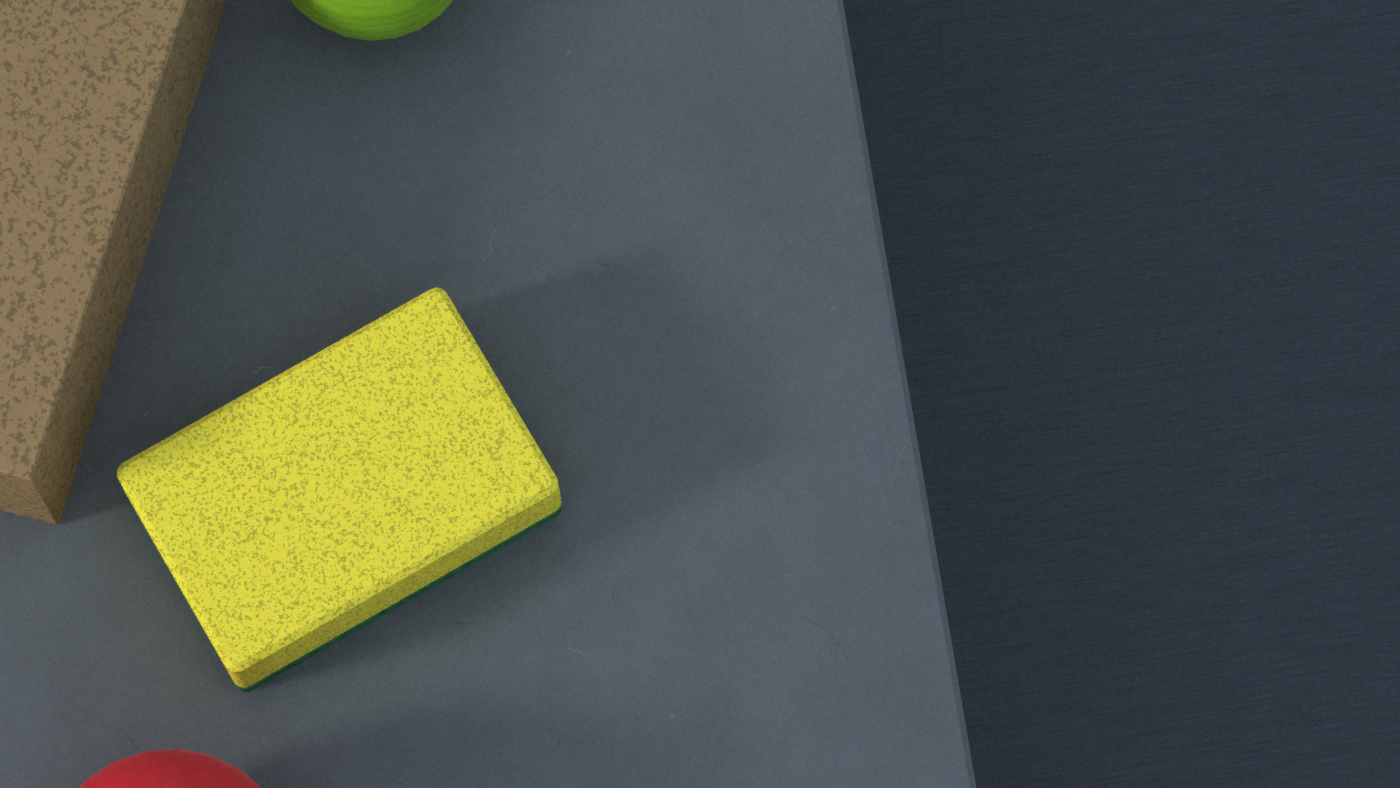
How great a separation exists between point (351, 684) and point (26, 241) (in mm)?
165

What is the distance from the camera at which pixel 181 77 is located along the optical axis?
1.586 m

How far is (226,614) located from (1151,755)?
0.774m

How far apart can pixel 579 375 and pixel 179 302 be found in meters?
0.126

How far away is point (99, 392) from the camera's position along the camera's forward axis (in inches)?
62.68

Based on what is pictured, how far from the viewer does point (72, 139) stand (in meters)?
1.552

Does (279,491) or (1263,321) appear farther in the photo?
(1263,321)

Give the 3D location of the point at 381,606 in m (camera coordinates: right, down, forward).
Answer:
(-0.096, 0.064, 1.564)

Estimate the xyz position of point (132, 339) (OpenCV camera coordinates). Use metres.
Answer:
(-0.174, -0.017, 1.599)

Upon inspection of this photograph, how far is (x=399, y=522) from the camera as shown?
1549 mm

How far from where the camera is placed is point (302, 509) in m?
1.551

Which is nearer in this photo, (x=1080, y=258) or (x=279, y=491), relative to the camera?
(x=279, y=491)

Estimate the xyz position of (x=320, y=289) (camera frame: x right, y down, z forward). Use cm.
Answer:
(-11.7, -3.2, 160.2)

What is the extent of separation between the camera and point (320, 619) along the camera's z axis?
154.3 centimetres

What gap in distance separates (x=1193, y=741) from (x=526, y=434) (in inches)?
29.26

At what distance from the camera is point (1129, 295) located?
2.287 m

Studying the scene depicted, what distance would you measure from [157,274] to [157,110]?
63 mm

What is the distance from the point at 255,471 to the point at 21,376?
0.076 m

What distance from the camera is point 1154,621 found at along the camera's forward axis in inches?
88.60

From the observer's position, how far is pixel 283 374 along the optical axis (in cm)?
156.2

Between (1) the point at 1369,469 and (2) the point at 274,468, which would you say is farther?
(1) the point at 1369,469
